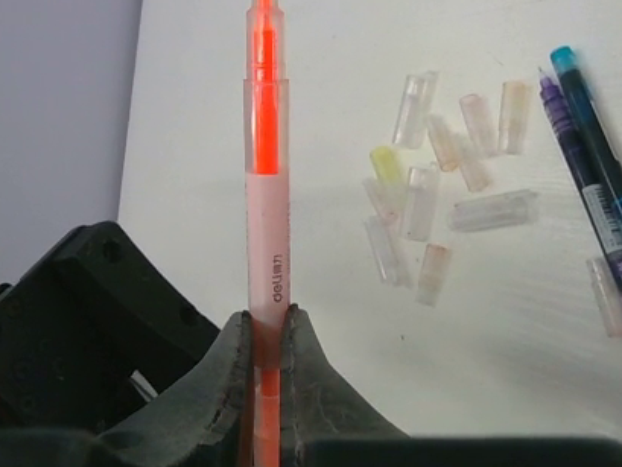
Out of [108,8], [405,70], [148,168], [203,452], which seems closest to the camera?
[203,452]

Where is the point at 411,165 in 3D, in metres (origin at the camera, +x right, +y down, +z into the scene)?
(0.057, -0.039, 0.344)

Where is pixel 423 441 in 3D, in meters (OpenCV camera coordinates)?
(0.006, 0.012, 0.034)

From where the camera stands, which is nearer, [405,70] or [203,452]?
[203,452]

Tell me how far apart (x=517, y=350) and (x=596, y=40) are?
141 mm

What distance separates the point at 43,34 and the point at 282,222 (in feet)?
2.193

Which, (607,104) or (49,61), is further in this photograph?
(49,61)

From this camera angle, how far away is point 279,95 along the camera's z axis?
0.129 m

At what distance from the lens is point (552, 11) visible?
0.279 metres

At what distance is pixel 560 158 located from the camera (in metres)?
0.270

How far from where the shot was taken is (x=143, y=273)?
0.618 feet

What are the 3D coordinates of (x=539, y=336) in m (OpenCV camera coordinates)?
(0.102, 0.047, 0.271)

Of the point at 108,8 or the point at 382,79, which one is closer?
the point at 382,79

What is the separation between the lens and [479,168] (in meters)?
0.305

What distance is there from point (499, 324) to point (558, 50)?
127 mm

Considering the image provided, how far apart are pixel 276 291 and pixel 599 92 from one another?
0.192 m

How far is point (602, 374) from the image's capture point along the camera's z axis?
24.6 cm

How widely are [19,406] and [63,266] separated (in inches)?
1.65

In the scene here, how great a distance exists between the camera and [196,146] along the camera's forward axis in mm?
571

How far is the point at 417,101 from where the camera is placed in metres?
0.344

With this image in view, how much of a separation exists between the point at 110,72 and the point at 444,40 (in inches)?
20.61

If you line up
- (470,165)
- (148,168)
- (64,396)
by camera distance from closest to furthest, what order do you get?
(64,396), (470,165), (148,168)

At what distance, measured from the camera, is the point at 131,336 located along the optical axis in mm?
184
